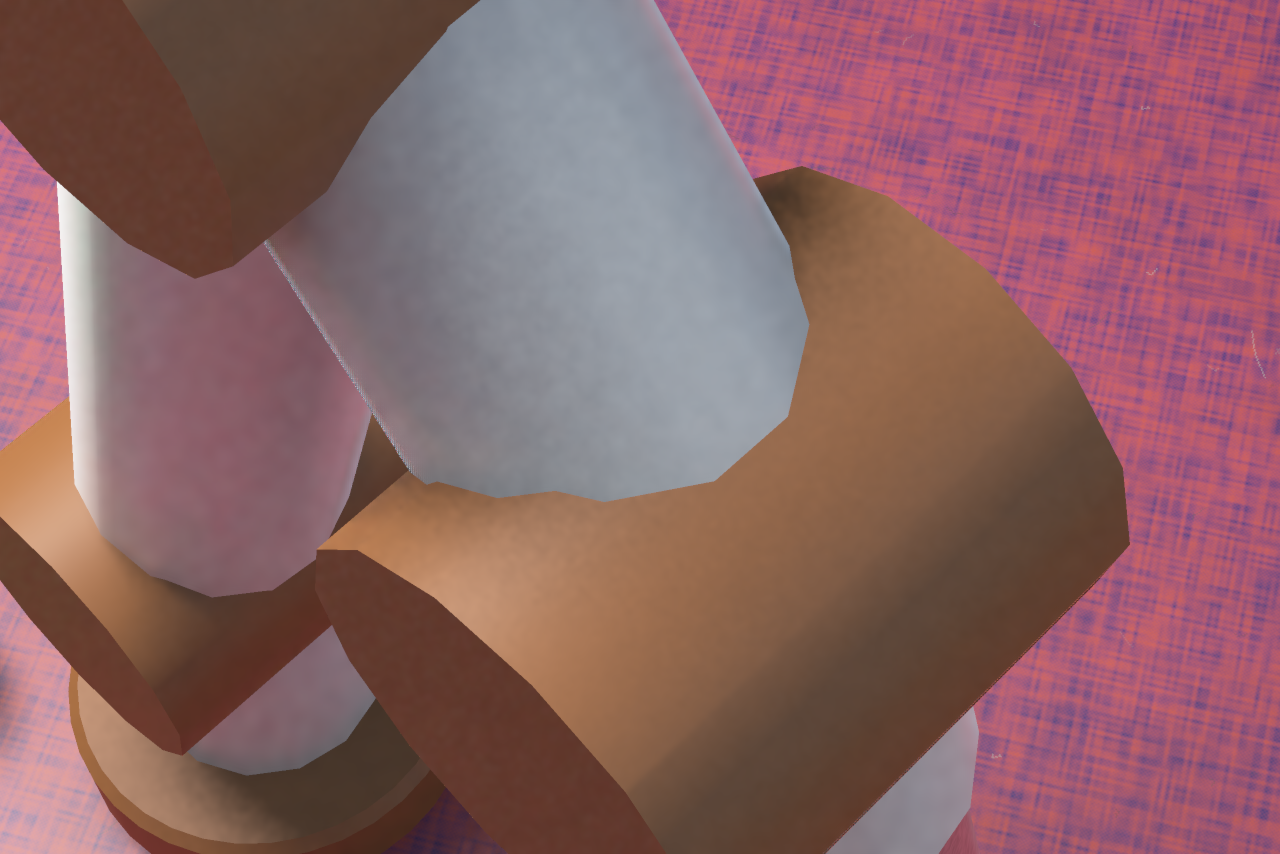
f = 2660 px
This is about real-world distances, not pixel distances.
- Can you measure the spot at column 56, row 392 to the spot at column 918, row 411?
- approx 619 millimetres
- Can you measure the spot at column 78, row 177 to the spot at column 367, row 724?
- approx 469 millimetres
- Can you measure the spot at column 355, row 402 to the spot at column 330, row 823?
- approx 278 millimetres
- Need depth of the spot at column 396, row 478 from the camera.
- Close to 799 millimetres.
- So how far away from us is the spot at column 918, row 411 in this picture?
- Maybe 470 millimetres.
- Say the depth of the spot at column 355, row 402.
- About 655 millimetres from the camera.
